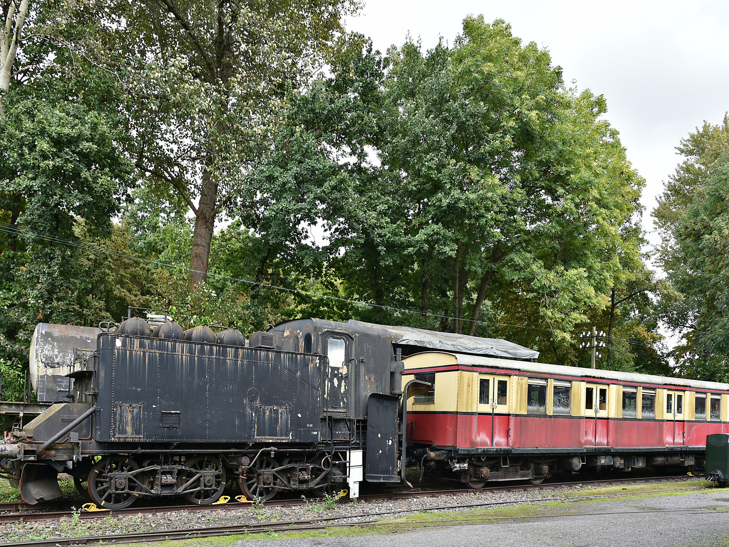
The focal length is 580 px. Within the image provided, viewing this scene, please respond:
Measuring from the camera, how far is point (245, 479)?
10.8 meters

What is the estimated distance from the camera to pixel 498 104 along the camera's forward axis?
23645mm

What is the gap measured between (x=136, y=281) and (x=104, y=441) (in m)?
24.3

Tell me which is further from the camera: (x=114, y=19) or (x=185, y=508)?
(x=114, y=19)

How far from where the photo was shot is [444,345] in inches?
729

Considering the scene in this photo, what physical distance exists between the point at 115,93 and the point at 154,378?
14910mm

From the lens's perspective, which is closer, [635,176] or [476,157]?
[476,157]

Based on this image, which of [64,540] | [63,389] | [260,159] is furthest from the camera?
[260,159]

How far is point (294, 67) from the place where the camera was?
73.4ft

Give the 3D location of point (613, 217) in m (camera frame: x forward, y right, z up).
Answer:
(25.71, 11.03, 2.50)

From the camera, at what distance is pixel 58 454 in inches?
365

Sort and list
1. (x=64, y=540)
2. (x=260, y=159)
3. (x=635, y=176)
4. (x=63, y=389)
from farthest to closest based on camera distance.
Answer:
(x=635, y=176) > (x=260, y=159) > (x=63, y=389) > (x=64, y=540)

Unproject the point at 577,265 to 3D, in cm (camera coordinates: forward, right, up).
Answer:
(2446, 898, 33)

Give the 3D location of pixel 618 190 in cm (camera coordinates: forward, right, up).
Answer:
(2834, 1241, 404)

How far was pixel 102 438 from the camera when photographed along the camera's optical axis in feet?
29.9

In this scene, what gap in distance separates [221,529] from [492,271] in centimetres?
1961

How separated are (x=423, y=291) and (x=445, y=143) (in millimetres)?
7019

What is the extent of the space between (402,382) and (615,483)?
719 cm

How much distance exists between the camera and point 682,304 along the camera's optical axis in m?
38.8

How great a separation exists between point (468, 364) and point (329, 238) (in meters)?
10.5

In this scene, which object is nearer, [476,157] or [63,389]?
[63,389]

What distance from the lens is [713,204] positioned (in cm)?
3574

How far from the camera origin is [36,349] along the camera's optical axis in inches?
564
